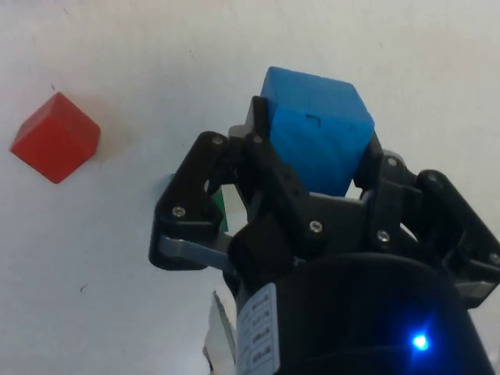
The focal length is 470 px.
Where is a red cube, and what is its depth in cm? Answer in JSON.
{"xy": [55, 137], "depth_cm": 39.6}
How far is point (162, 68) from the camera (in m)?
0.43
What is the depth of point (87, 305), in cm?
57.7
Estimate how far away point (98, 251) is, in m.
0.53
